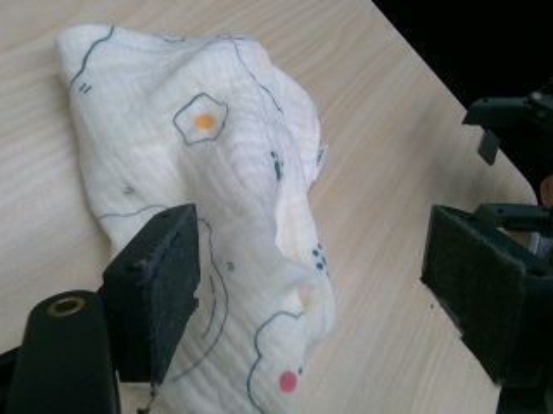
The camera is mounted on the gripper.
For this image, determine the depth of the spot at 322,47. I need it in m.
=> Depth: 0.314 m.
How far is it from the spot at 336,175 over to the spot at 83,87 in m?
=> Around 0.161 m.
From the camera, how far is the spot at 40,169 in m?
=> It's about 0.168 m away.
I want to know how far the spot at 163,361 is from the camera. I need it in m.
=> The spot at 163,361 sits about 0.075 m away.
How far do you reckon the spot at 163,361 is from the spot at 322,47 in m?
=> ~0.296 m
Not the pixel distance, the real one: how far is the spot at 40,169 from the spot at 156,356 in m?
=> The distance is about 0.135 m.
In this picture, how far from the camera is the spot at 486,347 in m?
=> Maybe 0.076 m.
